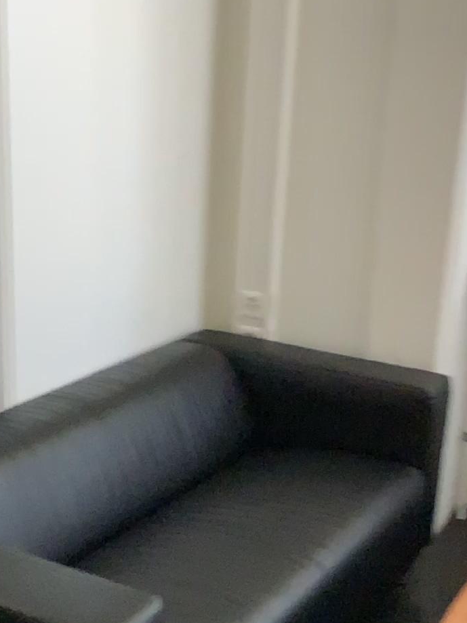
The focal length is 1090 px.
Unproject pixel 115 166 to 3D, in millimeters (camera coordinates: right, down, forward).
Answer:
(-337, -411, 3126)

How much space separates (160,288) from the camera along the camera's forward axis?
349 centimetres

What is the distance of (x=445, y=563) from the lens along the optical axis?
3386mm

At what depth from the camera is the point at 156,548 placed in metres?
2.53

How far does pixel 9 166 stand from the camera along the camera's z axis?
2.60 m

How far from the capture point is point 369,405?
3.17 metres

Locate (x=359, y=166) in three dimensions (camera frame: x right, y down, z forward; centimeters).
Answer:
(37, -43, 333)

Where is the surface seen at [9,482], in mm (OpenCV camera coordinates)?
(-513, 388, 2435)

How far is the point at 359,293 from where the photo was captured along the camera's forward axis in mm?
3407

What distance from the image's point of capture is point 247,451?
328 centimetres

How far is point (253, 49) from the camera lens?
3366 millimetres

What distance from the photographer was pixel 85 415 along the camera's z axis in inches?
109

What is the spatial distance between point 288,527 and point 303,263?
1.05 metres
